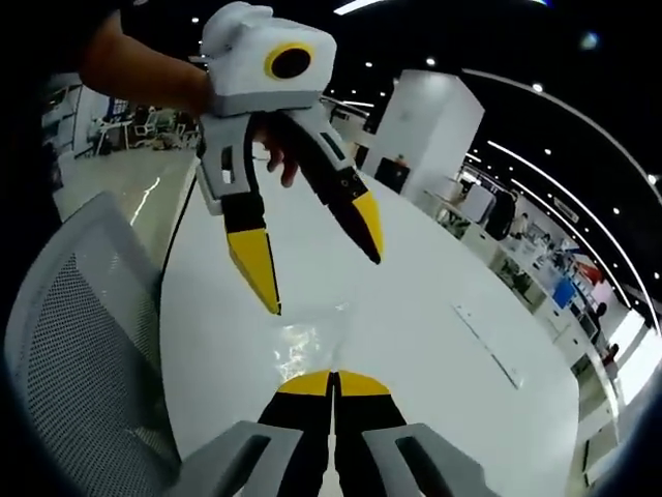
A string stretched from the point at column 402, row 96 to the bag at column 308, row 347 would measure 310.3 centimetres.
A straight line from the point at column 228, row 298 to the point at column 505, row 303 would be 90.0 centimetres long.
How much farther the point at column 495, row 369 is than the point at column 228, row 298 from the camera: 6.0 centimetres.
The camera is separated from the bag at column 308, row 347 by 28.0 centimetres.
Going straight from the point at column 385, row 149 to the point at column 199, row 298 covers 285.6 centimetres.
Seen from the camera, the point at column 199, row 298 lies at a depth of 27.0 centimetres.
